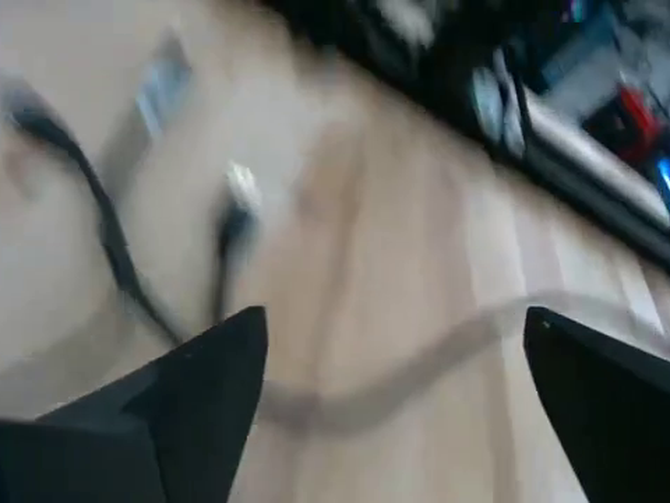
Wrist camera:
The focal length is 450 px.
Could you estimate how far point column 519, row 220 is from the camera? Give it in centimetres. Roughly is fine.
about 35 cm
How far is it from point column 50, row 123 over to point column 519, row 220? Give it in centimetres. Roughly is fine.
about 31 cm
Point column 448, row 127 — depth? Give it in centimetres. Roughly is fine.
about 38 cm
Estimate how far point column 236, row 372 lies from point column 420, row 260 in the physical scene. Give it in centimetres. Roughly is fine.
about 19 cm
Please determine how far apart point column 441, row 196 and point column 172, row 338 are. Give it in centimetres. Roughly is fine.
about 21 cm
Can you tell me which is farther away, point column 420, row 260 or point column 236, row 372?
point column 420, row 260
